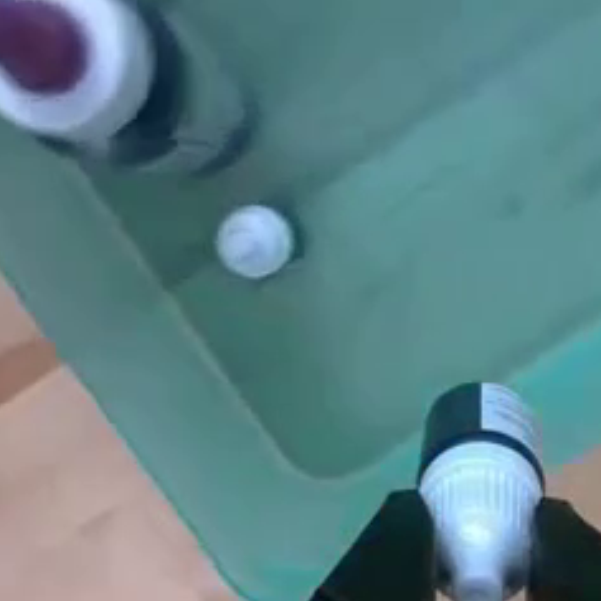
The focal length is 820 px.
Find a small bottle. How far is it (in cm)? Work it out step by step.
Position in the image: (102, 79)
Edge pixels: (61, 142), (131, 4)
Apparent span = √((131 − 61)² + (142 − 4)²) = 155 px
Real span ≈ 2.7 cm
Distance from the camera = focal length × real span / apparent span = 820 × 2.7 / 155 = 14.3 cm
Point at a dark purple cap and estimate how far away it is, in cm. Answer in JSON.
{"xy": [24, 29], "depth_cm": 13.0}
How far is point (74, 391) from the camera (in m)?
0.249
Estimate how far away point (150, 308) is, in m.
0.243
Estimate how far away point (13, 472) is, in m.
0.254
